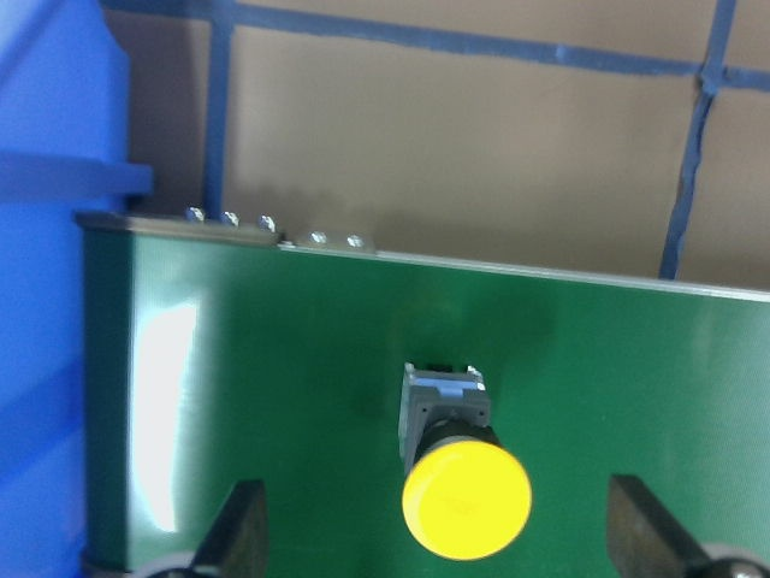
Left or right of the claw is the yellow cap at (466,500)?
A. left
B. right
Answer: B.
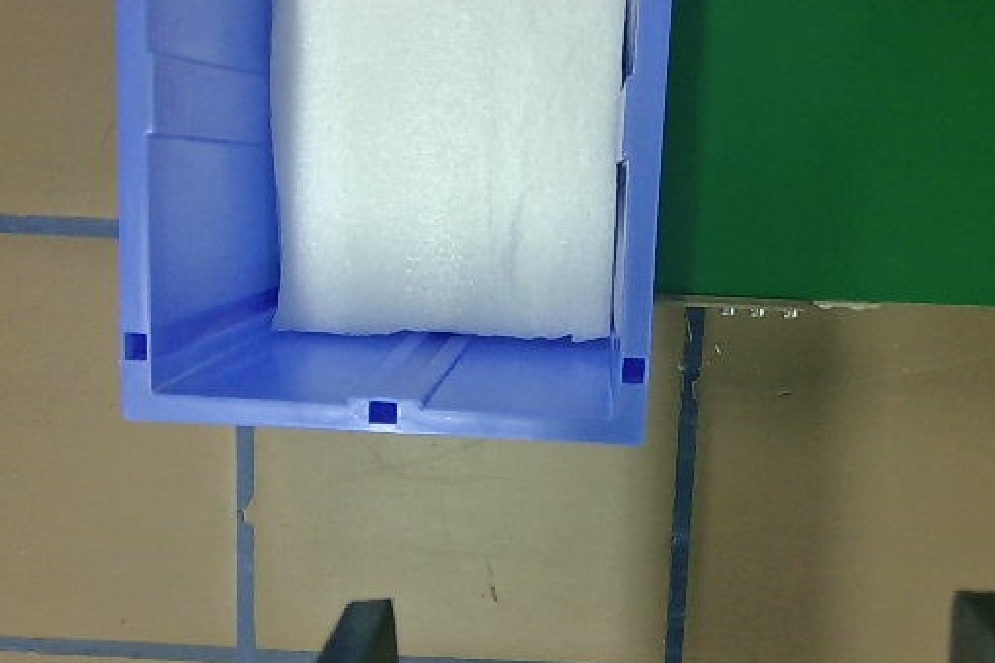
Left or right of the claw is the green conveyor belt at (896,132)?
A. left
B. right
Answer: B.
